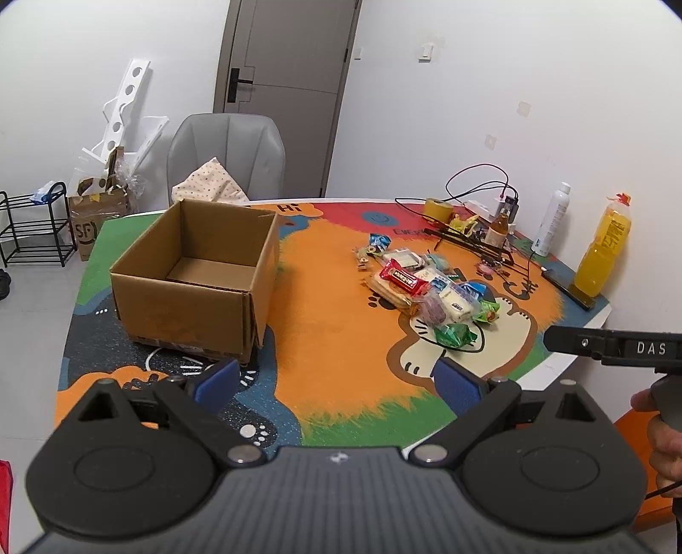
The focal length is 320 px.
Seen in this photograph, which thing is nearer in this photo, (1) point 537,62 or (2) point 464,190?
(1) point 537,62

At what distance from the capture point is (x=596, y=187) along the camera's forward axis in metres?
0.726

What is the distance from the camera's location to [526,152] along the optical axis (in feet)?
3.101

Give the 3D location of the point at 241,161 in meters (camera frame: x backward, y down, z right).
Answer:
(-1.205, -0.477, -0.406)

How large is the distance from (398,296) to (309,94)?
79.28 inches

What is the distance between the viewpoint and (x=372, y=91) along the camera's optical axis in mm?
1730

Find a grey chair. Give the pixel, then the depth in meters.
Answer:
(226, 153), 1.183 meters

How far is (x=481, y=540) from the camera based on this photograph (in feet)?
0.110

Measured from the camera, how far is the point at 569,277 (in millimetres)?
767

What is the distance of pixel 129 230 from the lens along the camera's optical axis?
0.538 m

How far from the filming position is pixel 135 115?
1501 mm

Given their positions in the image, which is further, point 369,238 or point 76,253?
point 76,253

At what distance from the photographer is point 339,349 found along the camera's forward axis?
1.271 feet

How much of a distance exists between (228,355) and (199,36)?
2.068m

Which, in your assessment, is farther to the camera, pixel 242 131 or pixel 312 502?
pixel 242 131

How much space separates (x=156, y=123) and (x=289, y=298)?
176.0 centimetres

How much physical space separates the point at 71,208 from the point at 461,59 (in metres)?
2.188

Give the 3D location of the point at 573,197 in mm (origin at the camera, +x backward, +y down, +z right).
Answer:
(-810, -265, 758)
